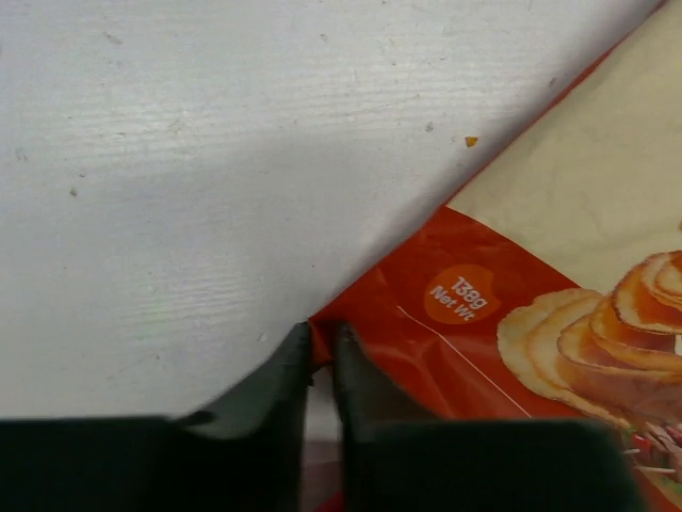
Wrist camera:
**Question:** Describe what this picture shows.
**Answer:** A dark gripper is at the corner of a red-orange and cream snack packet with food pictured on it, lying on a pale surface.

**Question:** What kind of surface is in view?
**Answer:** A white, slightly dirty surface

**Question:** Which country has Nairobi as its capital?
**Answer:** Nairobi is the capital of Kenya.

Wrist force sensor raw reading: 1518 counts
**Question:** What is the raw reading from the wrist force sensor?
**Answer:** The wrist force sensor reads 1518 counts.

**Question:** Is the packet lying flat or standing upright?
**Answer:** Lying flat

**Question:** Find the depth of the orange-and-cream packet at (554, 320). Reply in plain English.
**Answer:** About 5.4 inches from the camera.

